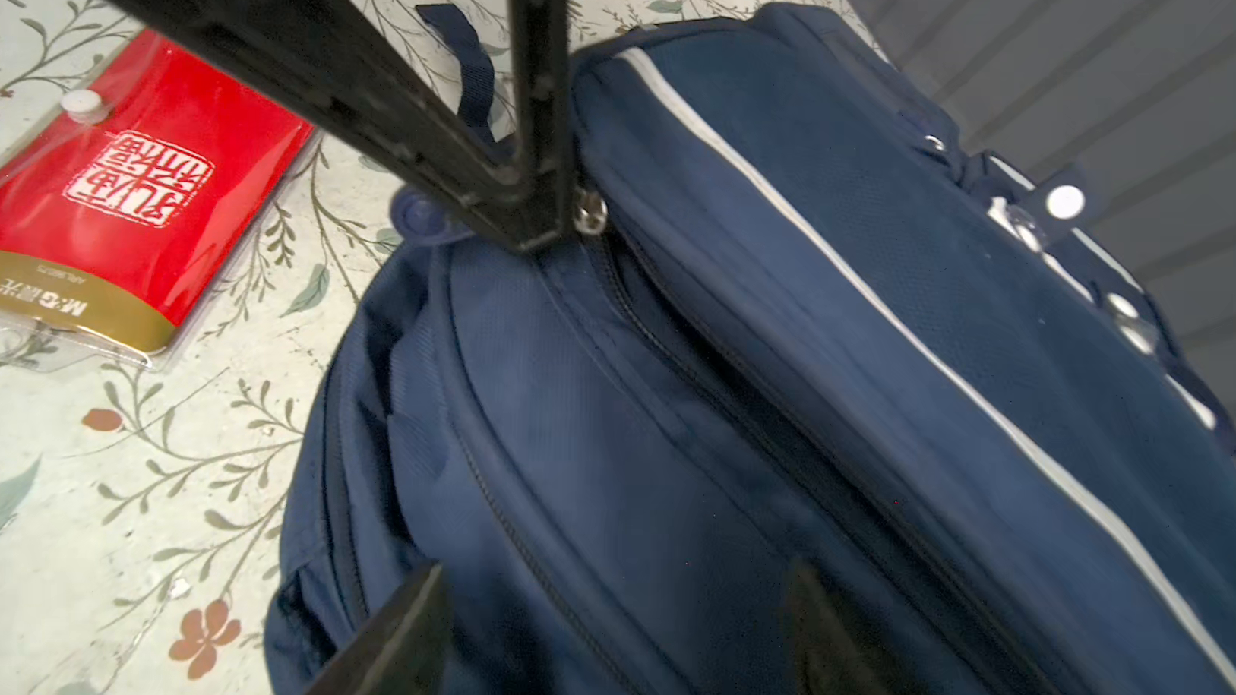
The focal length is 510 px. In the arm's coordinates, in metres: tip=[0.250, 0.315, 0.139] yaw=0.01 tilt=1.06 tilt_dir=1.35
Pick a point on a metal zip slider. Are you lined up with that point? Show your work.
Metal zip slider: at (589, 217)
Spot straight below the gripper: (612, 597)
Offset right in the picture ≈ -0.018 m
Offset up in the picture ≈ 0.065 m
Picture right, in the arm's axes = (cos(yaw), sin(yaw)) = (cos(0.01), sin(0.01)) = (1.000, 0.010)
Picture up, in the arm's axes = (-sin(yaw), cos(yaw)) = (-0.010, 1.000)
Move = offset right × picture right + offset up × picture up = -0.018 × (1.000, 0.010) + 0.065 × (-0.010, 1.000) = (-0.019, 0.065) m
New position = tip + move = (0.250, 0.315) + (-0.019, 0.065) = (0.231, 0.380) m
Distance to move = √((-0.019)² + 0.065²) = 0.068 m
Lined up (within 0.02 m)? 0.068 ≥ 0.02, so no
